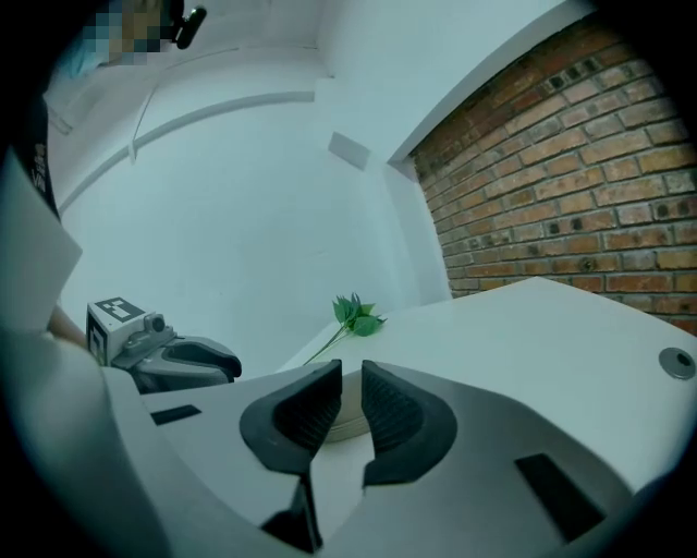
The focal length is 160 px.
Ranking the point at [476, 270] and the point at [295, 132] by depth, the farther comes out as the point at [295, 132].
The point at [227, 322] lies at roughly 61.3 cm from the camera.
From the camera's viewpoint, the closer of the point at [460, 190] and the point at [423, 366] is the point at [423, 366].
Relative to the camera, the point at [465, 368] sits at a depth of 21.0 cm.
